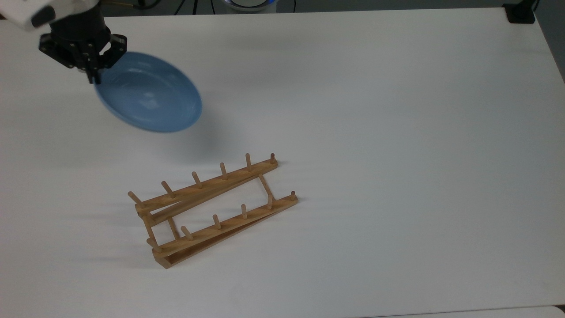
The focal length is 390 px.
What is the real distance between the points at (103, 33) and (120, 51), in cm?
4.0
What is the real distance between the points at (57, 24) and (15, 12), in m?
0.070
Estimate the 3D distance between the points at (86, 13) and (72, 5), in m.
0.035
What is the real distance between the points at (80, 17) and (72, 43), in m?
0.070
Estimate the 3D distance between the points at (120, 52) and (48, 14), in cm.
14.3
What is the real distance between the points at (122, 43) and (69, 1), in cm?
13.1
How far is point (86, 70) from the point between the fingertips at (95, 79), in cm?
3.7
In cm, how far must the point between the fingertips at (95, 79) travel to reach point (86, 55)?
5.1
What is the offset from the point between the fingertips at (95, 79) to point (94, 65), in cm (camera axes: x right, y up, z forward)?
2.1, 1.4, -4.7
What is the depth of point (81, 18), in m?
0.537
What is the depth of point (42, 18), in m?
0.489
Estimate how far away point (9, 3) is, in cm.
47.3
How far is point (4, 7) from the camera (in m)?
0.473
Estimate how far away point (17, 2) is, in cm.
47.4
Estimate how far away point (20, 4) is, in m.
0.473
